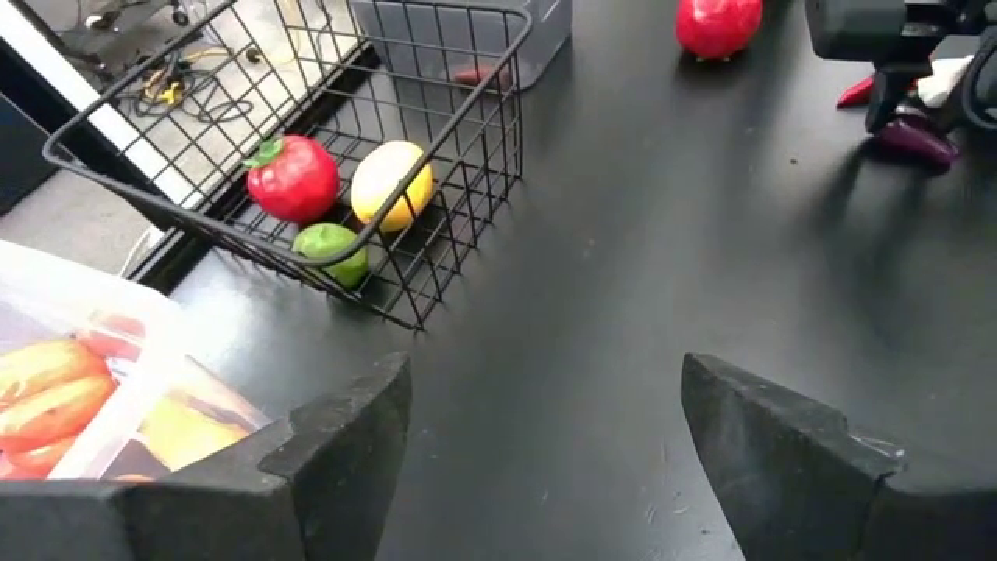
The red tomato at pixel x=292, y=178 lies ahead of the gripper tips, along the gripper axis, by 29.3 centimetres.
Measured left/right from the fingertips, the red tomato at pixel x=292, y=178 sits 17.3 centimetres left.
